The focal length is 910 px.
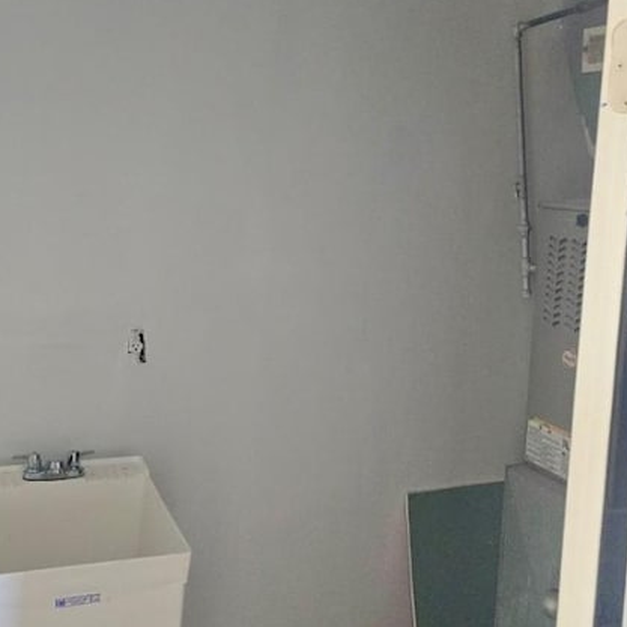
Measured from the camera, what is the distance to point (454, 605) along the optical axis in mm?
2497

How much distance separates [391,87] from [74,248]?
861 millimetres

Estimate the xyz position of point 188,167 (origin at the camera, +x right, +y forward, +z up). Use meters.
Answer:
(-0.28, 2.05, 0.33)

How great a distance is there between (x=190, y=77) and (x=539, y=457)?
135 centimetres

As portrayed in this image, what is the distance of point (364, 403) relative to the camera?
235cm

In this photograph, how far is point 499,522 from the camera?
99.1 inches

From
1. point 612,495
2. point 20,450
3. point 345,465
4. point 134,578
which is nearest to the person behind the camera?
point 612,495

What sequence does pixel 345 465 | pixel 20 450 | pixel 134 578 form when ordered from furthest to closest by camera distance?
pixel 345 465 → pixel 20 450 → pixel 134 578

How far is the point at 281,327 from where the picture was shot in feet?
7.28

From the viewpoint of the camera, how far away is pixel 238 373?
219 centimetres

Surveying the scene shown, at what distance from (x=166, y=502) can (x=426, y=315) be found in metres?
0.81

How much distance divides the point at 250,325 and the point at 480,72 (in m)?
0.87

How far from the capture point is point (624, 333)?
3.36 ft

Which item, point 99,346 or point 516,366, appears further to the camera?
point 516,366

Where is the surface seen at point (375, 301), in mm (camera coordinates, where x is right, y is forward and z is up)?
(154, 2313, 31)

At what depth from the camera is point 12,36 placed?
1.85 m

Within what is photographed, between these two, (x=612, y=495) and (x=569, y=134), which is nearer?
(x=612, y=495)

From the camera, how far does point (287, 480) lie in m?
2.30

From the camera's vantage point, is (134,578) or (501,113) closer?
(134,578)

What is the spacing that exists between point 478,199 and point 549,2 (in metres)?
0.52

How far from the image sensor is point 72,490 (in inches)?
78.1

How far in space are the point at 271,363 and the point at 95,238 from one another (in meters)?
0.53

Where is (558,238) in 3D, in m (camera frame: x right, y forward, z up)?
(0.61, 2.33, 0.19)
